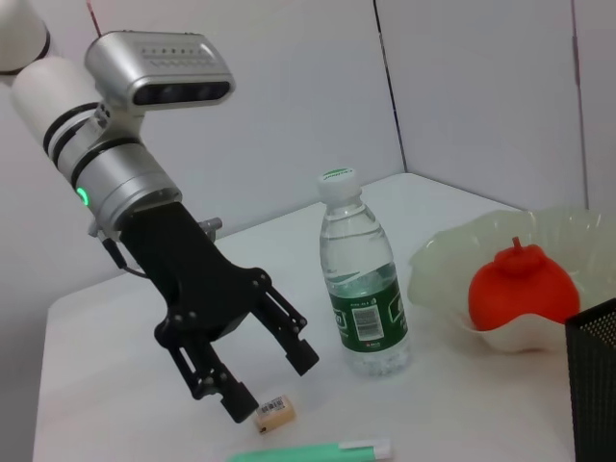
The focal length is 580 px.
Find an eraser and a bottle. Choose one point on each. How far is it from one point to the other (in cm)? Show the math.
Eraser: pixel (271, 413), depth ≈ 47.0 cm
Bottle: pixel (361, 279), depth ≈ 46.4 cm
Difference in the image plane ≈ 12.9 cm
Depth difference = 47.0 − 46.4 = 0.6 cm
Distance = √(difference in the image plane² + depth difference²) = √(12.9² + 0.6²) = 12.9 cm
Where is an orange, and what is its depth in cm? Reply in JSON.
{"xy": [525, 283], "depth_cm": 47.6}
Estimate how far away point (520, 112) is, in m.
0.671
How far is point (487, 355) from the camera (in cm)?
49.1
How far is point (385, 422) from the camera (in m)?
0.446
